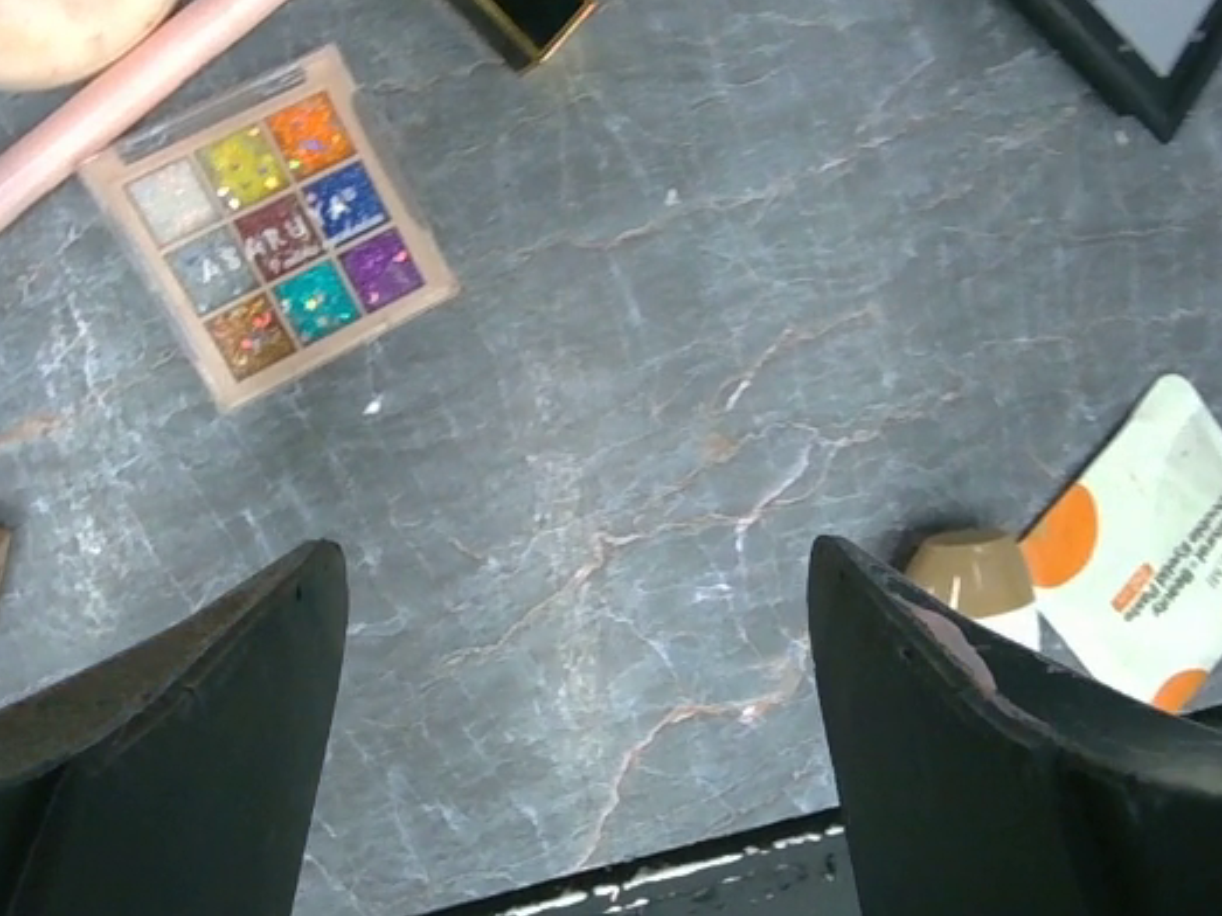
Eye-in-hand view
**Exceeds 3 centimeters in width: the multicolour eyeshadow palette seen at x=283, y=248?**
Yes.

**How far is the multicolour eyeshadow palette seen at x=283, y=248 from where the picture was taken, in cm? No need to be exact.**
Approximately 26 centimeters.

